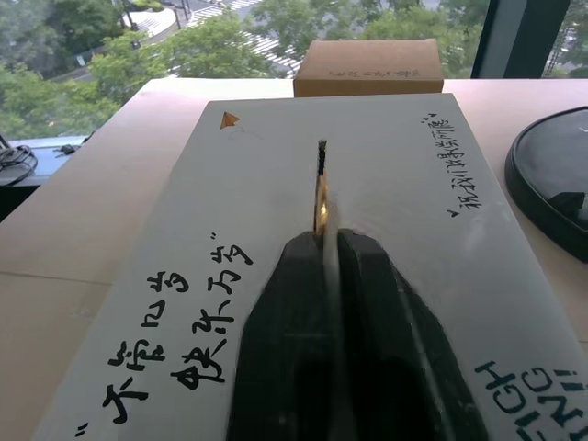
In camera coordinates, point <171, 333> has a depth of 9.0 cm.
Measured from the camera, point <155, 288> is 10.1 cm away.
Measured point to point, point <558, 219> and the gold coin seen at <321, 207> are 16.0 cm apart.
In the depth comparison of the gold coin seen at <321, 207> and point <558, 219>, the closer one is the gold coin seen at <321, 207>.
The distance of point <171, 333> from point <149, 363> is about 0.8 cm.
